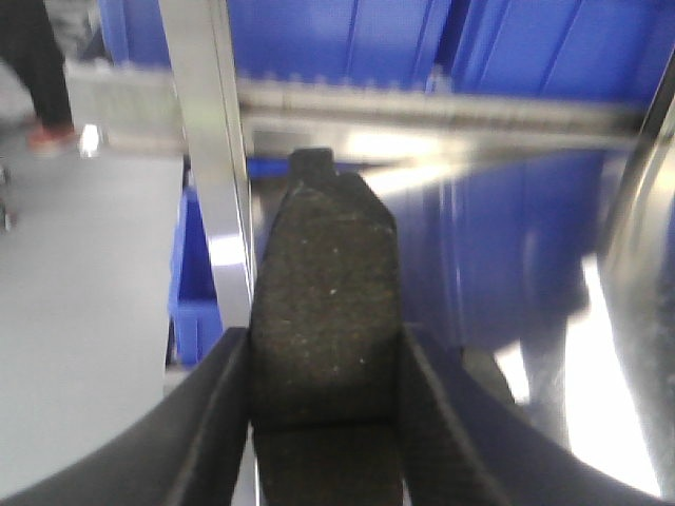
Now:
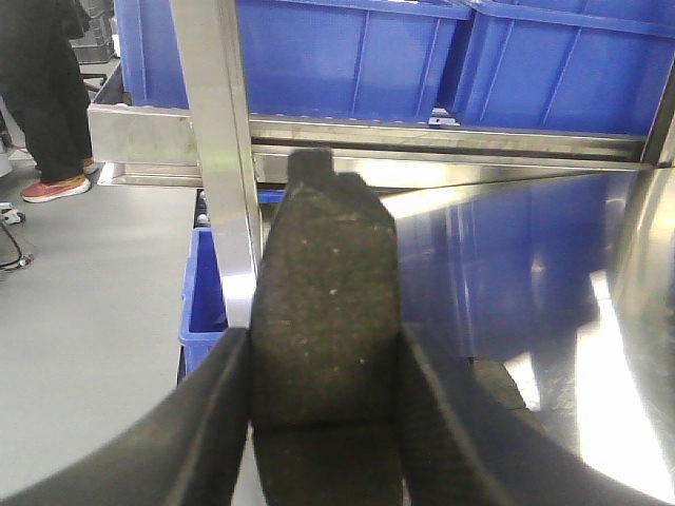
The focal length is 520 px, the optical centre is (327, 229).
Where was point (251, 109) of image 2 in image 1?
[239, 70]
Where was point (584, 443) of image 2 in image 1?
[570, 438]
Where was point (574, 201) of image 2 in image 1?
[570, 177]
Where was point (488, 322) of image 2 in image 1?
[479, 308]
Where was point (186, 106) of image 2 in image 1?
[169, 68]
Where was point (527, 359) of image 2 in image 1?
[517, 348]
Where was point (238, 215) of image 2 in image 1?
[226, 185]
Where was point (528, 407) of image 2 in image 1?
[517, 400]
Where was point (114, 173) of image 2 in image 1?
[95, 135]
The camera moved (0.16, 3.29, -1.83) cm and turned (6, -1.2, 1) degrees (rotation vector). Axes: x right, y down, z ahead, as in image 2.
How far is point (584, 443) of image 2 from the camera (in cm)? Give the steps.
Match in image 1: (570, 438)
Lens distortion: small
Corrected for the turn = (570, 438) rotated by (-6, 1.2, -1) degrees = (600, 502)
Parallax in y = 502 − 443 = 59 px
Pixels from centre = 502 − 229 = 273 px
Depth = (focal length × move down − pixels from centre × move ahead) / parallax = (520 × 3.29 − 273 × (-1.83)) / 59 = (1710.8 − (-499.59)) / 59 = 2210.39 / 59 = 37.5 cm
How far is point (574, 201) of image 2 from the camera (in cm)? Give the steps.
Match in image 1: (570, 177)
Lens distortion: small
Corrected for the turn = (570, 177) rotated by (-6, 1.2, -1) degrees = (582, 227)
Parallax in y = 227 − 201 = 26 px
Pixels from centre = 227 − 229 = -2 px
Depth = (focal length × move down − pixels from centre × move ahead) / parallax = (520 × 3.29 − (-2) × (-1.83)) / 26 = (1710.8 − 3.66) / 26 = 1707.14 / 26 = 65.7 cm
